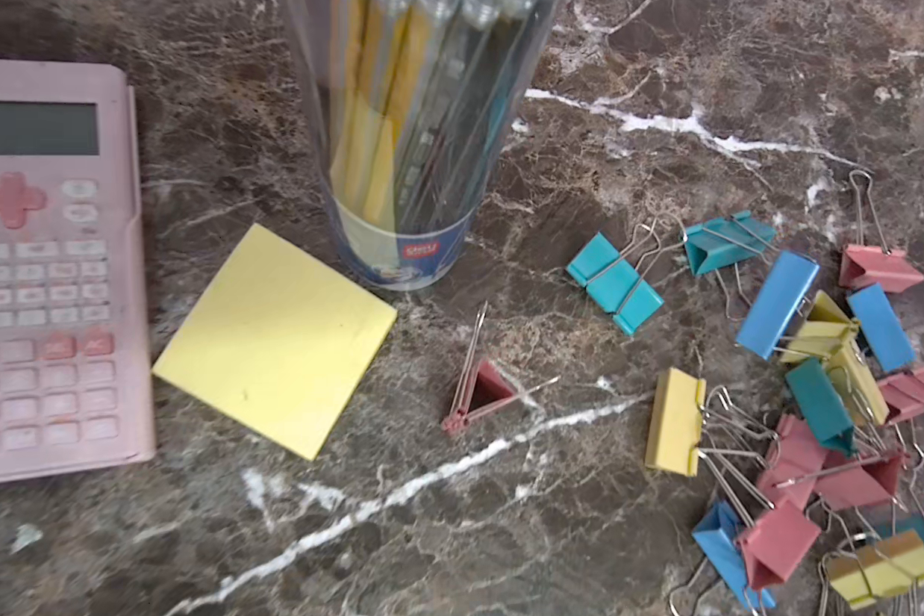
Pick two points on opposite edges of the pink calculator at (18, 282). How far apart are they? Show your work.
True span ≈ 16.2 cm
Endpoints: (14, 61), (23, 478)
Apparent span = sqrt((23 - 14)^2 + (478 - 61)^2) = 417 px
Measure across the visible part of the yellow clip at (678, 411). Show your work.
True span ≈ 5.0 cm
Endpoints: (670, 471), (684, 373)
Apparent span = sqrt((684 - 670)^2 + (471 - 373)^2) = 99 px
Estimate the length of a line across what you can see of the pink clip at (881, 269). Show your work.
True span ≈ 5.6 cm
Endpoints: (840, 265), (922, 273)
Apparent span = sqrt((922 - 840)^2 + (273 - 265)^2) = 82 px
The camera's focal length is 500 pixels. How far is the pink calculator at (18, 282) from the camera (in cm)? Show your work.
Depth = focal length * true span / apparent span = 500 * 16.2 / 417 = 19.4 cm
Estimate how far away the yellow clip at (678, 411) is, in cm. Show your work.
Depth = focal length * true span / apparent span = 500 * 5.0 / 99 = 25.3 cm
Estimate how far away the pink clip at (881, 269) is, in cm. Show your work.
Depth = focal length * true span / apparent span = 500 * 5.6 / 82 = 34.1 cm
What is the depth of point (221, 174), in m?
0.24
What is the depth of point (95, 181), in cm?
21.1
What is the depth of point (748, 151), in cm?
33.0
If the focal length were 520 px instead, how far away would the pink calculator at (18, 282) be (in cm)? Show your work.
Depth = focal length * true span / apparent span = 520 * 16.2 / 417 = 20.2 cm
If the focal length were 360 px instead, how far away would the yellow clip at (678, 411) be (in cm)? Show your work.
Depth = focal length * true span / apparent span = 360 * 5.0 / 99 = 18.2 cm
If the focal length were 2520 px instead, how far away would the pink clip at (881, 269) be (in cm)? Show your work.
Depth = focal length * true span / apparent span = 2520 * 5.6 / 82 = 172.1 cm
